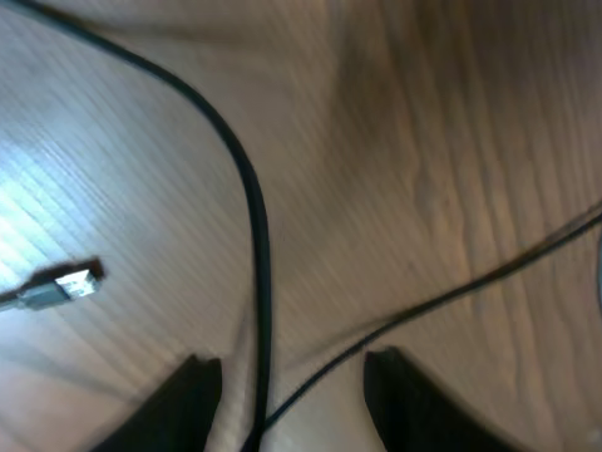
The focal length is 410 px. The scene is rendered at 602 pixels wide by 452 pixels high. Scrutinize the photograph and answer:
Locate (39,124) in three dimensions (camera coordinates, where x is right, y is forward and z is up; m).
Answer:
(-0.101, 0.152, 0.039)

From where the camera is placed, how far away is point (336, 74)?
0.166m

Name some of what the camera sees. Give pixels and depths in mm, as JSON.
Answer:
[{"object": "silver plug", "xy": [72, 283], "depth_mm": 182}]

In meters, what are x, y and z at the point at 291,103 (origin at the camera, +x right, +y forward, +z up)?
(-0.004, 0.168, 0.050)

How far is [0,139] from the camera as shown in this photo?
0.152 meters

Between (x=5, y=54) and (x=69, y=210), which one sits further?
(x=69, y=210)

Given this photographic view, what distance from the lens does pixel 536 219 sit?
0.223 meters

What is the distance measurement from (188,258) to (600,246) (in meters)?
0.234

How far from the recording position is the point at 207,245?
0.190 metres

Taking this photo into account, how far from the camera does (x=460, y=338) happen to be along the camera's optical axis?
25.5cm

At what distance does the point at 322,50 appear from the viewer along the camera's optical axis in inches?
6.34

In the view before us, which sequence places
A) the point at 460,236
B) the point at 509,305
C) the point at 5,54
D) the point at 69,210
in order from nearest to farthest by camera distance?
the point at 5,54 < the point at 69,210 < the point at 460,236 < the point at 509,305

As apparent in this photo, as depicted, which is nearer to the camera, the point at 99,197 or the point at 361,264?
the point at 99,197

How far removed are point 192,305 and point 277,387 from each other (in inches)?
3.15

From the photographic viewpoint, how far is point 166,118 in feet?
0.527

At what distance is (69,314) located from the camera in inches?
7.59

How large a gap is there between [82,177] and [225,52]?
78 millimetres
